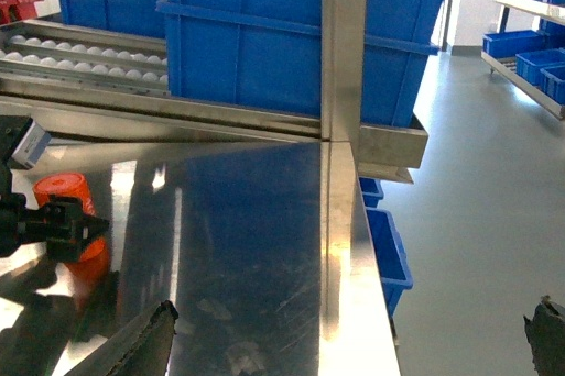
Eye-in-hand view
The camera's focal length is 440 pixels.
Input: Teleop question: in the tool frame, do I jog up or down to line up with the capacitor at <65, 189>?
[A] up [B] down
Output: B
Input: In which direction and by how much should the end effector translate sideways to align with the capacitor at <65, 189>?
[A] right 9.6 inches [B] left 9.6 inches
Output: B
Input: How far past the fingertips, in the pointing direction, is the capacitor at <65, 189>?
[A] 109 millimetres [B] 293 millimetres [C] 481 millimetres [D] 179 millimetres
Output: B
